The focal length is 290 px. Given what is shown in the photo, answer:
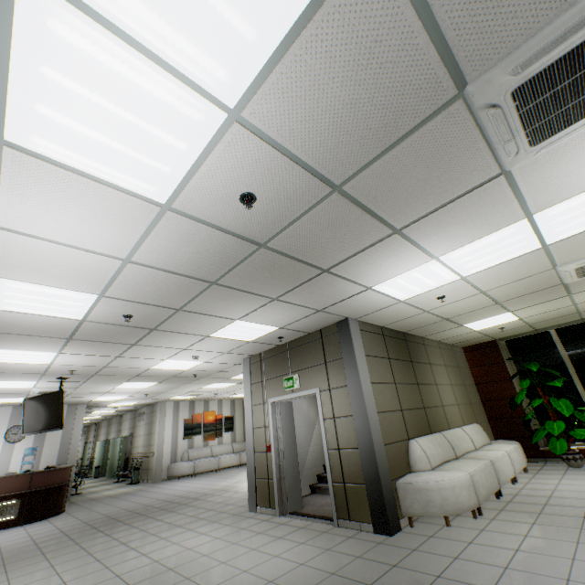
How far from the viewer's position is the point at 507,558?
10.5 feet

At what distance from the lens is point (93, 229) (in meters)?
2.55

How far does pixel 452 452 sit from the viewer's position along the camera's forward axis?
5832 millimetres

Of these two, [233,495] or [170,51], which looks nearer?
[170,51]

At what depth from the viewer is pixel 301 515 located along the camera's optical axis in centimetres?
555

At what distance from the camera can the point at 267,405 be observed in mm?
6633

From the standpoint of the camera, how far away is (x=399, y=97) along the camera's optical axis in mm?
1776

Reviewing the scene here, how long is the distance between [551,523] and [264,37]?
619 cm

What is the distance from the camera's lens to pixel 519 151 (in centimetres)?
219

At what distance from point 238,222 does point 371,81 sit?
149cm

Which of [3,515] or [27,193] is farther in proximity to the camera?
[3,515]

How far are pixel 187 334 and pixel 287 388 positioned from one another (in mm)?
2390

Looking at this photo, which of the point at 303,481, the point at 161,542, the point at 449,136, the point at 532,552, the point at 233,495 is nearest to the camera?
the point at 449,136

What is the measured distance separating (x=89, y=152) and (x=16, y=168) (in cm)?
52

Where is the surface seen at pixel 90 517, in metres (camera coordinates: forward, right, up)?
(7.45, -5.14, -5.74)

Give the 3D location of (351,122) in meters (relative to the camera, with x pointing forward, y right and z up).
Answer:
(1.89, 0.38, 1.10)

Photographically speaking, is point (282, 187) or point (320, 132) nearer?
point (320, 132)

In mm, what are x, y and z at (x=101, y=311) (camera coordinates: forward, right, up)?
(4074, -2655, -261)

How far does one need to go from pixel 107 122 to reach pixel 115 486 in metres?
16.0

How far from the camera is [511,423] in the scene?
27.1 feet

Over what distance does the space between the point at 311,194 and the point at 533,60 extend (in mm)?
1508

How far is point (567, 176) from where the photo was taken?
8.50ft

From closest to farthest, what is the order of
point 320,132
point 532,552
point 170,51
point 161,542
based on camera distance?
point 170,51 → point 320,132 → point 532,552 → point 161,542
